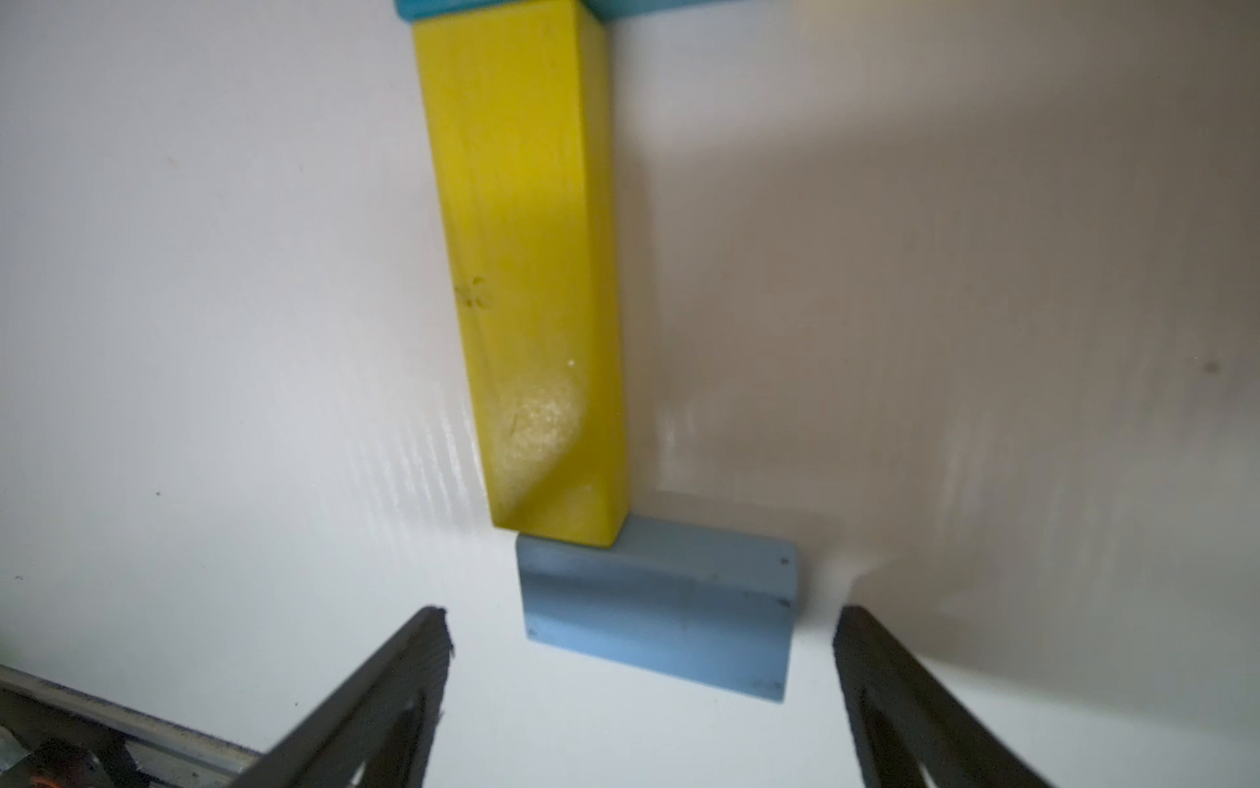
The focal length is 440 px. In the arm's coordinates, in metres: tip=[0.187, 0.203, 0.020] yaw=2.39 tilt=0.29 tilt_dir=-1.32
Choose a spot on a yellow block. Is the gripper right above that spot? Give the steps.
Yellow block: pixel (514, 64)
Spot straight below the gripper: (638, 632)
Offset right in the image ≈ -0.021 m
Offset up in the image ≈ 0.103 m
Image right, in the arm's axes = (cos(yaw), sin(yaw)) = (cos(2.39), sin(2.39)) = (-0.731, 0.683)
Image up, in the arm's axes = (-sin(yaw), cos(yaw)) = (-0.683, -0.731)
Move = offset right × image right + offset up × image up = -0.021 × (-0.731, 0.683) + 0.103 × (-0.683, -0.731) = (-0.055, -0.090) m
Goal = tip + move = (0.187, 0.203) + (-0.055, -0.090) = (0.132, 0.113) m
Distance to move = √((-0.055)² + (-0.090)²) = 0.105 m
Lined up (within 0.02 m)? 0.105 ≥ 0.02, so no
